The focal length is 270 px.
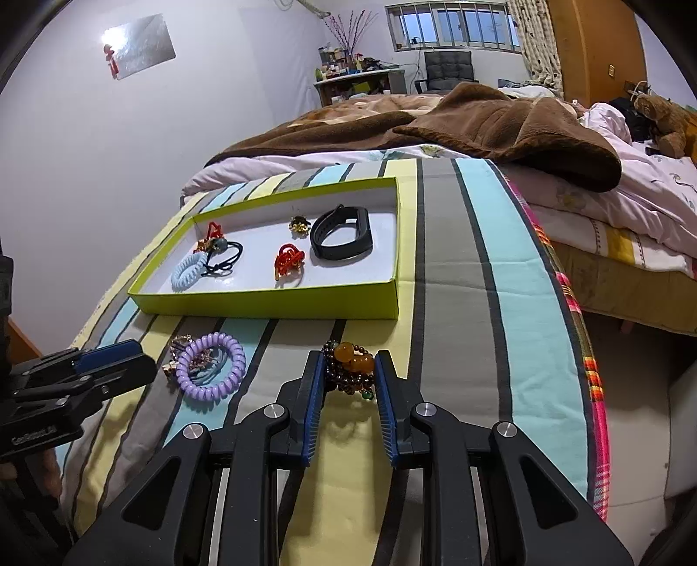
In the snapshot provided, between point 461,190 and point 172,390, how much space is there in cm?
34.4

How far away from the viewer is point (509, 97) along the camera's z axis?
0.490 m

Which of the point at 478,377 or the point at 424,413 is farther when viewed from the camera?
the point at 478,377

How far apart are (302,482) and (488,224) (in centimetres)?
24.3

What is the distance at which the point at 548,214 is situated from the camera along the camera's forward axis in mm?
384

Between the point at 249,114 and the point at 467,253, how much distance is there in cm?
189.2

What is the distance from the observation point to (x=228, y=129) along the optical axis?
1.352m

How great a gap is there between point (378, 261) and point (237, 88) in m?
1.863

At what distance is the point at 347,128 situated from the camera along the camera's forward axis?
66.8 centimetres

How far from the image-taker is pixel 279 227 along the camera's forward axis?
28.9 cm

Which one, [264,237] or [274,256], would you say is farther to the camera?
[264,237]

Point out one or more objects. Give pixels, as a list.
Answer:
- dark beaded bracelet (351, 370)

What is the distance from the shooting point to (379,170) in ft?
1.146

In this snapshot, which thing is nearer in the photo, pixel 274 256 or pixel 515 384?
pixel 515 384

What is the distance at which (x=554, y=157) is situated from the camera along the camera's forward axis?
0.316 meters

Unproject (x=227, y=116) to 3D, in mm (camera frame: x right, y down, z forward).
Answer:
(-757, -1120, 1310)

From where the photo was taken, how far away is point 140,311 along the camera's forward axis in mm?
250

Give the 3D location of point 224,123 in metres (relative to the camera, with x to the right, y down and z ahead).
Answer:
(-0.767, -1.059, 1.305)
